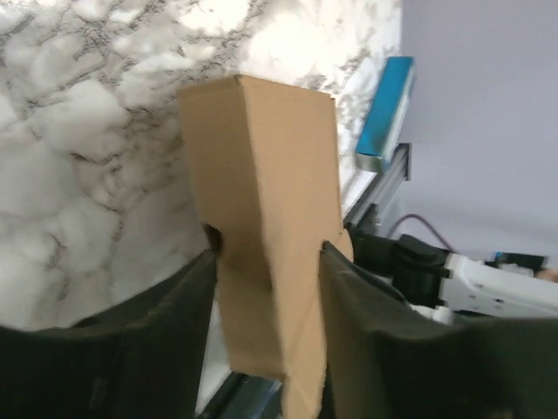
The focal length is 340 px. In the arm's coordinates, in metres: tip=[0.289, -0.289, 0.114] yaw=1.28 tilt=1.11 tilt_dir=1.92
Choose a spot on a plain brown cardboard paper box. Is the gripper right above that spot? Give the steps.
Plain brown cardboard paper box: at (260, 137)
Where the gripper would land: (252, 253)
Error right in the picture ≈ 0.020 m
Error up in the picture ≈ 0.048 m
Picture right, in the arm's axes = (cos(yaw), sin(yaw)) = (cos(1.28), sin(1.28)) = (0.287, 0.958)
Picture up, in the arm's axes = (-sin(yaw), cos(yaw)) = (-0.958, 0.287)
Move = error right · picture right + error up · picture up = 0.020 · (0.287, 0.958) + 0.048 · (-0.958, 0.287) = (-0.040, 0.033) m
Target = tip + move = (0.289, -0.289) + (-0.040, 0.033) = (0.249, -0.256) m
Distance to move = √((-0.040)² + 0.033²) = 0.052 m
Lined up (within 0.02 m)? 0.052 ≥ 0.02, so no
